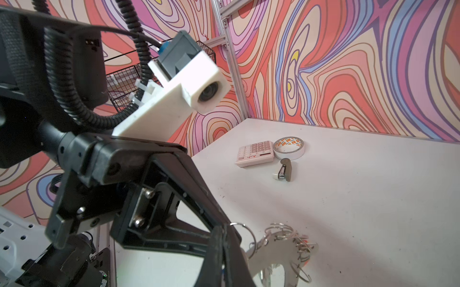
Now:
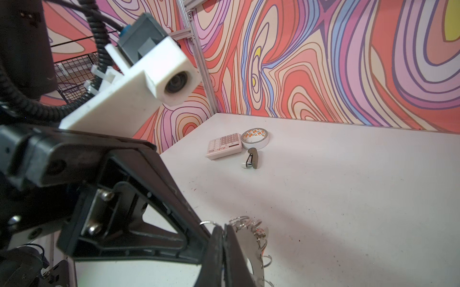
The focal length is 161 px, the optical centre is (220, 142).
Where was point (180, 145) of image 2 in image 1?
[210, 149]
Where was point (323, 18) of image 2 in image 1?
[377, 15]
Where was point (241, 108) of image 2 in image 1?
[274, 114]
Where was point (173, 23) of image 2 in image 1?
[209, 31]
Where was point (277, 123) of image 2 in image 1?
[314, 131]
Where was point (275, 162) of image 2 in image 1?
[311, 176]
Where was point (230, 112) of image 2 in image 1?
[262, 118]
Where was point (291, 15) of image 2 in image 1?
[337, 14]
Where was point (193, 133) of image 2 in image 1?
[223, 138]
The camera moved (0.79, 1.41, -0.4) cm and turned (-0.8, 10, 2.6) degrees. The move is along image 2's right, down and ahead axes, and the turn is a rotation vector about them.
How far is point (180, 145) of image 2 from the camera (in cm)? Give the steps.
Same point in image 1: (210, 149)
Lens distortion: small
With the camera's turn undone = (210, 149) rotated by (0.8, -10, -2.6) degrees = (181, 148)
Parallax in y = 148 - 145 = 3 px, too small to triangulate
Estimated depth ≈ 69.6 cm
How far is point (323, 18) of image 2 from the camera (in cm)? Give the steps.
Same point in image 1: (377, 15)
Lens distortion: small, but non-square pixels can throw off triangulation
Estimated depth ≈ 44.0 cm
